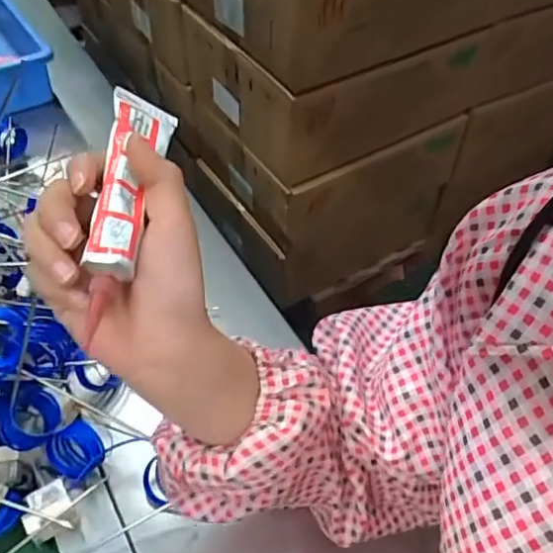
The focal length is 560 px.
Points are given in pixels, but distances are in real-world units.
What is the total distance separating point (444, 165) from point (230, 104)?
0.558m

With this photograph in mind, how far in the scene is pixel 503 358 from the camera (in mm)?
242

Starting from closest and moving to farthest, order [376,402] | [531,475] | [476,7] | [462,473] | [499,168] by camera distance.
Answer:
[531,475] → [462,473] → [376,402] → [476,7] → [499,168]

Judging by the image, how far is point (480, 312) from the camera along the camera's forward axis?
11.09 inches

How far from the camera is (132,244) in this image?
26.3 centimetres

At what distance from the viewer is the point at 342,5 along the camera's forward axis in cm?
85.5

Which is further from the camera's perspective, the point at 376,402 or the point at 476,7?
the point at 476,7

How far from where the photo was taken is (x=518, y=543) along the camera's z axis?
23.7 cm

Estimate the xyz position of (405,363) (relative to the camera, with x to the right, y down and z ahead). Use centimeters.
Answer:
(7.7, 5.2, 33.7)

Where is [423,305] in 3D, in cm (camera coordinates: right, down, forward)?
(8.7, 1.7, 33.2)

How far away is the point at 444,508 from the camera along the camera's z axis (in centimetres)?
27.6

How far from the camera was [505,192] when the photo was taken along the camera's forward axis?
27.4cm

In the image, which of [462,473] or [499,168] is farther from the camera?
[499,168]

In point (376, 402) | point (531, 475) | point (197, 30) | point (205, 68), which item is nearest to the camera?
point (531, 475)

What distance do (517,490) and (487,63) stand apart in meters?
1.133

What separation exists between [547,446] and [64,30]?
91.1cm

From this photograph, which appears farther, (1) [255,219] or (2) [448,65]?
(1) [255,219]

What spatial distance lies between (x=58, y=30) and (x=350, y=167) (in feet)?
1.854

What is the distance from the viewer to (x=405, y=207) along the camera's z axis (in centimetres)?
132.1

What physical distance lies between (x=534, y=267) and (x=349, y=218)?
0.969m

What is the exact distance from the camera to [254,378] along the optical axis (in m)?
0.306

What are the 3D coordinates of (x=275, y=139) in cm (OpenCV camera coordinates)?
(-0.2, -24.7, 102.1)

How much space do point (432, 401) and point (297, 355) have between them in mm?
83
